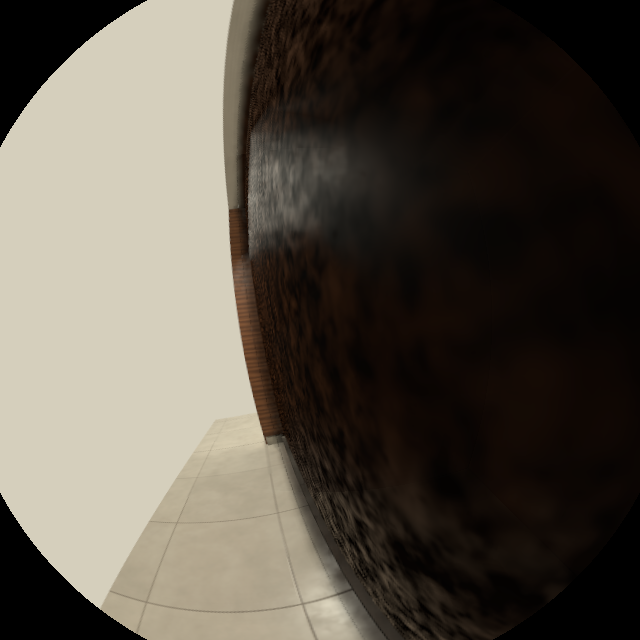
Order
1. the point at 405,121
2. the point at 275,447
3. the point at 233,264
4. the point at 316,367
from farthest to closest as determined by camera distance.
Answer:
the point at 233,264 > the point at 275,447 > the point at 316,367 > the point at 405,121

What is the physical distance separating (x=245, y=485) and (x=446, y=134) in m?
1.69

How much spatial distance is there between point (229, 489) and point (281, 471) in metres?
0.40

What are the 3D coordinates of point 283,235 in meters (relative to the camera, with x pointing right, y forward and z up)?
(-0.068, 0.384, 0.158)

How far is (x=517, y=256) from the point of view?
50 mm

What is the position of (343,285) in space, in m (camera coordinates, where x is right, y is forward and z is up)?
(0.020, 0.184, 0.029)

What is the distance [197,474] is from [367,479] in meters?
1.81

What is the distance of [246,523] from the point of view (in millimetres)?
726

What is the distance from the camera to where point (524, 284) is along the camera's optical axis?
4.9 centimetres

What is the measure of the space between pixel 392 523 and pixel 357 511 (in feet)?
0.42

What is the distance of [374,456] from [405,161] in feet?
0.74

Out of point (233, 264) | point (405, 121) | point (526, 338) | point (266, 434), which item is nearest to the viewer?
point (526, 338)

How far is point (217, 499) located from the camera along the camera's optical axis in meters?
0.93

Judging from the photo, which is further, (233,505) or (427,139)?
(233,505)

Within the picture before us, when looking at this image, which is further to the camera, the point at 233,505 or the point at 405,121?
the point at 233,505

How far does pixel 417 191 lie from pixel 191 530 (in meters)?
1.44

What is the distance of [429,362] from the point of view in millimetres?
101

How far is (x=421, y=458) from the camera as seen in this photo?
110 mm

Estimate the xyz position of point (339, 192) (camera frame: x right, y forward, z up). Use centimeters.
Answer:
(1.6, 15.7, 10.4)

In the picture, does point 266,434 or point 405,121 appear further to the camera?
point 266,434

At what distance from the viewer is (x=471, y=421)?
7.5 centimetres

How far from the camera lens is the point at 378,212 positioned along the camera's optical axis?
0.12 meters

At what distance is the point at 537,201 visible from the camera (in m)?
0.04
